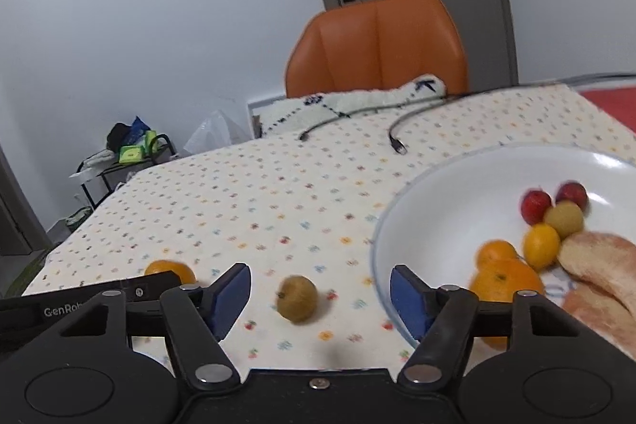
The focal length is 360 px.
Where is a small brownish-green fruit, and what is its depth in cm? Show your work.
Pixel: (296, 298)
Endpoints: (279, 286), (317, 313)
Size in the image = √((317 − 279)² + (313 − 286)²) = 47 px
True size ≈ 2.8 cm
Depth = focal length × true size ÷ size in the image = 360 × 2.8 ÷ 47 = 21.4 cm
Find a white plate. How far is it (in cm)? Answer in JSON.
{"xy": [428, 204], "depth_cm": 23.1}
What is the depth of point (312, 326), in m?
0.202
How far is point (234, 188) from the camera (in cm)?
40.1
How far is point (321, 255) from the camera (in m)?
0.258
